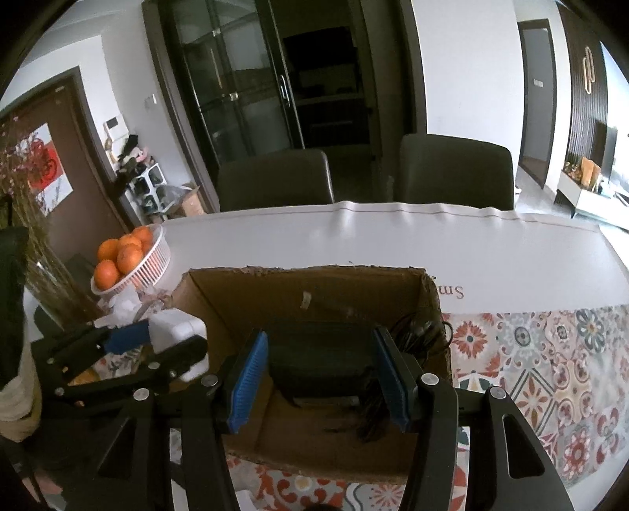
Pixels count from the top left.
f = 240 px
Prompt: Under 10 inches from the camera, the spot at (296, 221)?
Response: No.

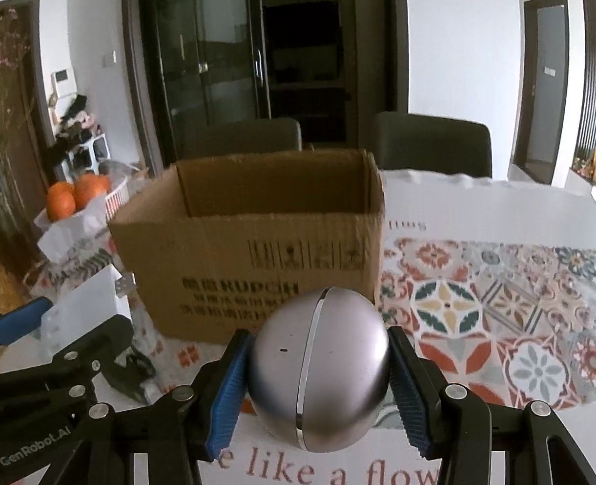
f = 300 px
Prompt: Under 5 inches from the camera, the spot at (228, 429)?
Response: Yes.

